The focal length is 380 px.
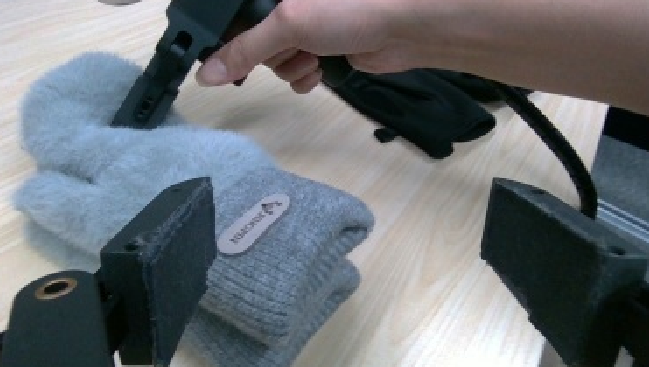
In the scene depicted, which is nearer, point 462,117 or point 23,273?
point 23,273

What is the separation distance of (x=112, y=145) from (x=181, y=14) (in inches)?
3.06

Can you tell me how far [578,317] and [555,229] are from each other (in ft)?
0.06

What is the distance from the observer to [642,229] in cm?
121.3

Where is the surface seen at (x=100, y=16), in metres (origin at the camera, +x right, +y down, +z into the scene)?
(-0.237, -0.177, 0.391)

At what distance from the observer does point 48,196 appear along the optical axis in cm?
18.7

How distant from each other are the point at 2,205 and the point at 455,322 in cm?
27.5

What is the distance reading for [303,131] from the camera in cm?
30.7

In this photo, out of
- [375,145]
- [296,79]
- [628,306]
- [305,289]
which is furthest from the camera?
[375,145]

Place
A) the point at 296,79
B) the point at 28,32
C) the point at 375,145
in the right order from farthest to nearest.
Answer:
the point at 28,32
the point at 375,145
the point at 296,79

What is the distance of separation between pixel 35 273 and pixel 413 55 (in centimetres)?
24.2

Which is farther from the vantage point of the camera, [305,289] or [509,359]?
[509,359]

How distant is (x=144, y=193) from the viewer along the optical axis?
7.17 inches

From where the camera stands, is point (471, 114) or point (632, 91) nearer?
point (632, 91)

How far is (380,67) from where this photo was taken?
0.24 m

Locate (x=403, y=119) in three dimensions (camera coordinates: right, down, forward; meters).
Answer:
(0.066, -0.054, 0.319)

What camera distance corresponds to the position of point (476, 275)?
9.21 inches

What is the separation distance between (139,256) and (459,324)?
19.2 centimetres

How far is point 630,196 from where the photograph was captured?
1.31 metres

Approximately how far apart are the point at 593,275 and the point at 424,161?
9.32 inches

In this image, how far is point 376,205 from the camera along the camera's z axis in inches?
10.37

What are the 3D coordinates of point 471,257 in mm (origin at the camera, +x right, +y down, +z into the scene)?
(93, 47, 242)

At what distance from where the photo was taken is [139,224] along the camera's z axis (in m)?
0.07
